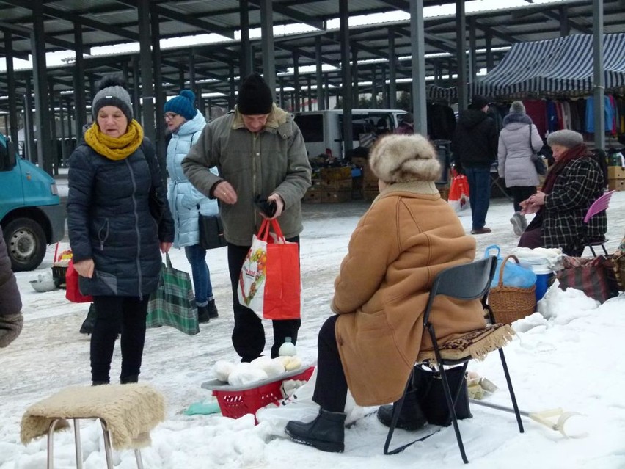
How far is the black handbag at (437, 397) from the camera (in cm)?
446.5
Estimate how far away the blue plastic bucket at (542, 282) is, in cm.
689.5
